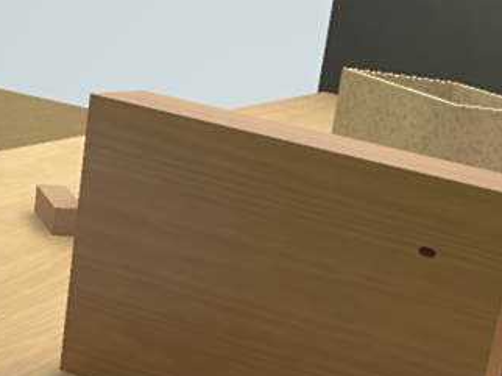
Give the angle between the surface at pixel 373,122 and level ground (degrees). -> 90°
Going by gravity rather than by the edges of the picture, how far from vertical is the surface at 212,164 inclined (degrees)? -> 0°
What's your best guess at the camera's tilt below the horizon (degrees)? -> 12°
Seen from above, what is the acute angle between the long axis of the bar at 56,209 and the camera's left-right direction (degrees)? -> 67°
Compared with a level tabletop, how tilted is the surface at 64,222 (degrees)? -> 90°
